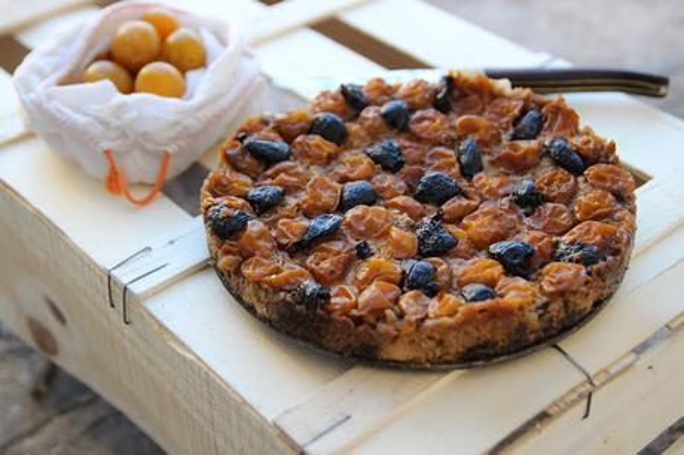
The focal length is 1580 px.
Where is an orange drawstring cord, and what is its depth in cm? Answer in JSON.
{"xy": [122, 185], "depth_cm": 107.8}
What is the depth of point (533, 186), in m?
0.98
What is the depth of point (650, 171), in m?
1.09
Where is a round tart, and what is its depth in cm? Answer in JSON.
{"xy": [421, 219], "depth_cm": 97.7}
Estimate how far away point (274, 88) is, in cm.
119.9
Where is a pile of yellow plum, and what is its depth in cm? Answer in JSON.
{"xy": [150, 55], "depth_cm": 112.3}
